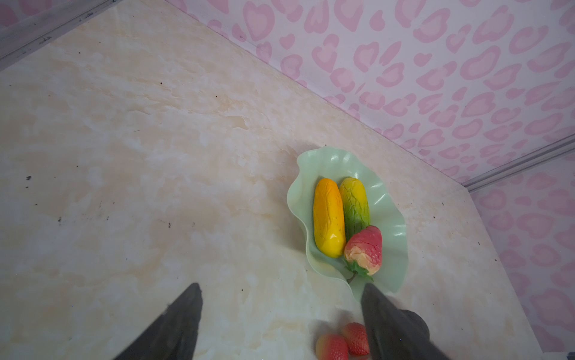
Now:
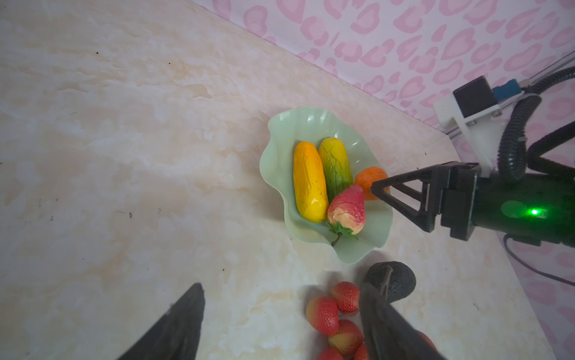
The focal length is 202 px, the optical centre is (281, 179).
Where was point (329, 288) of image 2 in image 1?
[340, 327]
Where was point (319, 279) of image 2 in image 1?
[330, 316]
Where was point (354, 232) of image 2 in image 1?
[369, 273]
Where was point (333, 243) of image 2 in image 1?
[348, 280]
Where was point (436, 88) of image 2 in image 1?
[455, 142]
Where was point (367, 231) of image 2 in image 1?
[382, 274]
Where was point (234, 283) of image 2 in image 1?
[250, 305]
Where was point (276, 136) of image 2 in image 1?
[303, 171]
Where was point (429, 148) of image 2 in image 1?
[447, 198]
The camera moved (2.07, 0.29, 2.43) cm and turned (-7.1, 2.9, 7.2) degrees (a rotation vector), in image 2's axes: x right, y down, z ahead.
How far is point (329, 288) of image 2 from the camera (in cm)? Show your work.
Same point in image 1: (340, 327)
Lens distortion: small, but non-square pixels can throw off triangulation
Depth ≈ 27.9 cm
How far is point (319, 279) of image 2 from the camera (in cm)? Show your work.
Same point in image 1: (330, 316)
Lens distortion: small, but non-square pixels can throw off triangulation
Depth ≈ 27.8 cm
